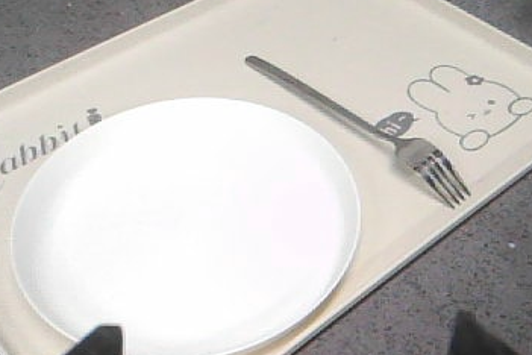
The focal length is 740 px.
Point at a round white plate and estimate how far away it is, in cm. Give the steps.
Location: (193, 223)
Edge pixels: (12, 232), (358, 232)
Size in the image = 358 − 12 = 346 px
True size ≈ 18.1 cm
Depth = focal length × true size ÷ size in the image = 740 × 18.1 ÷ 346 = 38.7 cm
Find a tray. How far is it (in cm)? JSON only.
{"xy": [328, 14], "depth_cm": 54.7}
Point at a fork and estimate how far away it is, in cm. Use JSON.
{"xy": [419, 155], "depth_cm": 42.5}
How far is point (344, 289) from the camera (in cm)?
38.1
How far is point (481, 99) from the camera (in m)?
0.479
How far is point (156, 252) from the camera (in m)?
0.397
